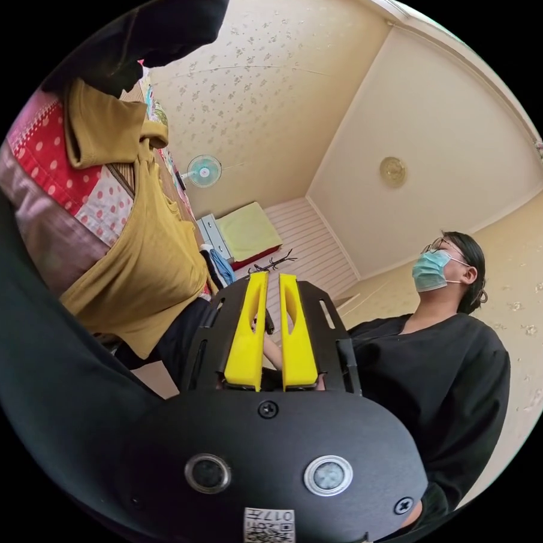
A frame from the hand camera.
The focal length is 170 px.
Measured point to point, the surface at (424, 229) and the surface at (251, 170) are 8.8 ft apart.
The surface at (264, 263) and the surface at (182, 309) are 8.7 ft apart.
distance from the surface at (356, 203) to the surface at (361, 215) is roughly 0.8 ft
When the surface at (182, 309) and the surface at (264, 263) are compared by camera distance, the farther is the surface at (264, 263).
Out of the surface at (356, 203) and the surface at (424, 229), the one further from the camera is the surface at (356, 203).
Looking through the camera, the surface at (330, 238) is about 11.8 ft away.
